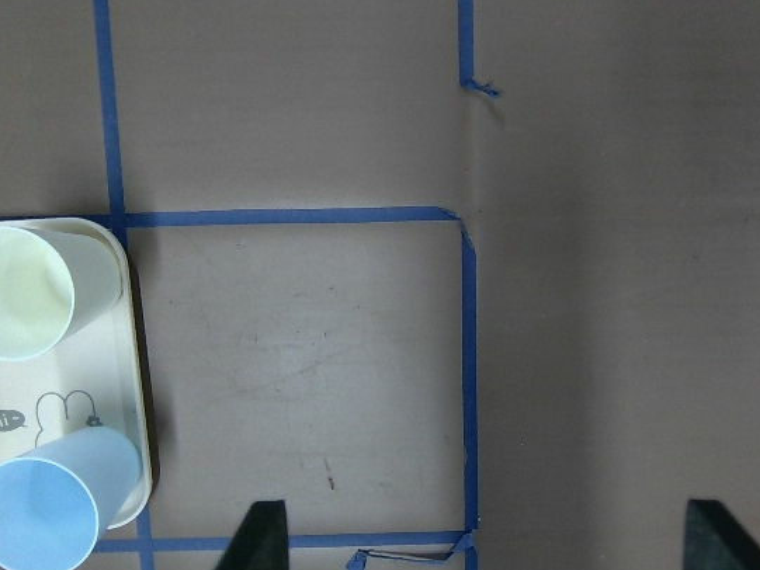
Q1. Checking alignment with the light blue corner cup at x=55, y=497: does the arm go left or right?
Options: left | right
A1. left

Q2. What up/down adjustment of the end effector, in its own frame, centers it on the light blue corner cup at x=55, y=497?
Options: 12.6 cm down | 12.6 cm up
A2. 12.6 cm down

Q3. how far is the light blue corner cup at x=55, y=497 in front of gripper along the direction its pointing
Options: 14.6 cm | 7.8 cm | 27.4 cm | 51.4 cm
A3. 27.4 cm

